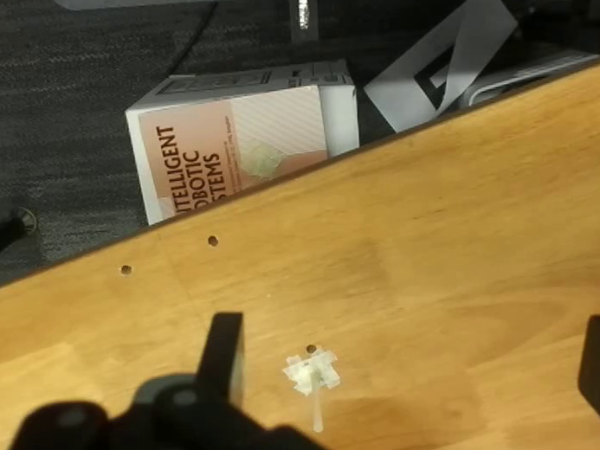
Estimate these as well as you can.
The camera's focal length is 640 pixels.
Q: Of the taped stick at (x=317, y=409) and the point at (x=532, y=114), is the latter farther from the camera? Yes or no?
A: No.
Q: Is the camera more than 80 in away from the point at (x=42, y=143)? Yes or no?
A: No.
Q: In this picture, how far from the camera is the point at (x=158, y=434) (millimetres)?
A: 109
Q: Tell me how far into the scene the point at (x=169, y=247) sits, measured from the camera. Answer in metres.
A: 0.53
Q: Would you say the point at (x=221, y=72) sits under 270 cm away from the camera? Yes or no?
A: Yes.
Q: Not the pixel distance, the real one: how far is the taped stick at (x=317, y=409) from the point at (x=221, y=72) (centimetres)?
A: 78
